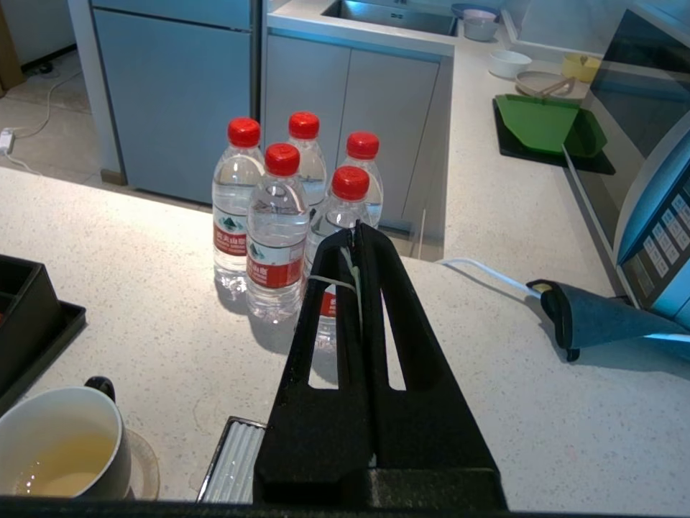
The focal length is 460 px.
<question>how far away is the cup located at (60, 453) from the camera in this shot</question>
<answer>Somewhere near 34.2 cm.</answer>
<question>distance camera the spot at (68, 24)</question>
<answer>It's 309.6 cm away.</answer>
<question>In three-dimensional space, how far apart are the cup located at (60, 453) and the spot at (649, 57)?</question>
<answer>The distance is about 83.1 cm.</answer>
<question>What's the camera depth reading for the spot at (649, 57)?</question>
<answer>Depth: 66.0 cm.</answer>
<question>What depth does the camera see the spot at (40, 285) at?</question>
<answer>Estimated at 42.9 cm.</answer>
<question>Where along the depth axis is the spot at (614, 367), counting from the camera?</question>
<answer>I'd estimate 54.1 cm.</answer>
